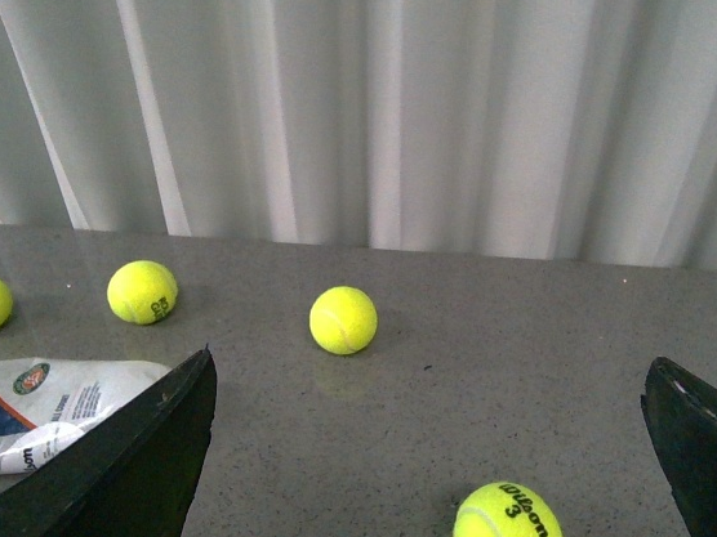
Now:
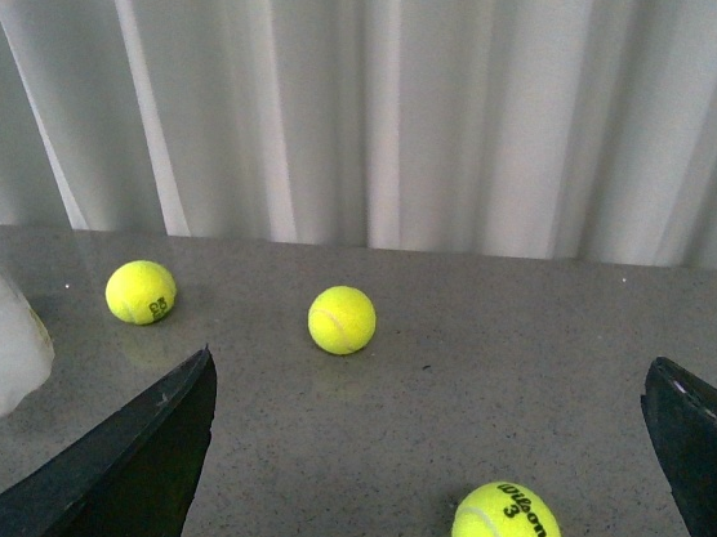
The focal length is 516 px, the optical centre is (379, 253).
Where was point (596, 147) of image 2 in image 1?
[597, 148]
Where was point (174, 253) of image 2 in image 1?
[176, 252]
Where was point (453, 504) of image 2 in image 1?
[454, 504]
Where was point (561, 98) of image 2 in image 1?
[563, 99]
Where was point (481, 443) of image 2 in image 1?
[482, 443]
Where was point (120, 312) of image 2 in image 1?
[122, 312]
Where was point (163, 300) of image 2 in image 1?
[164, 300]
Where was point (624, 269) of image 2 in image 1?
[625, 270]
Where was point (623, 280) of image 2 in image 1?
[624, 280]
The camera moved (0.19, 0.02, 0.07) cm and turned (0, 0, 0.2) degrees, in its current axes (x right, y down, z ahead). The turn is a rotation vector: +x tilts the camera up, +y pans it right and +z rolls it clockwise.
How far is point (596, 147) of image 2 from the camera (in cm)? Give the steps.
Same point in image 1: (597, 148)
Lens distortion: small
With the camera's turn undone = (597, 148) rotated by (0, 0, -0.2) degrees = (597, 147)
Disparity in x = 597 - 596 = 1 px, too small to triangulate
Depth by eye ≈ 65.1 cm
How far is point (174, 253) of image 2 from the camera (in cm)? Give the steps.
Same point in image 1: (176, 252)
Lens distortion: small
With the camera's turn undone = (176, 252) rotated by (0, 0, -0.2) degrees = (176, 253)
Disparity in x = 176 - 174 = 2 px, too small to triangulate
Depth by eye ≈ 70.0 cm
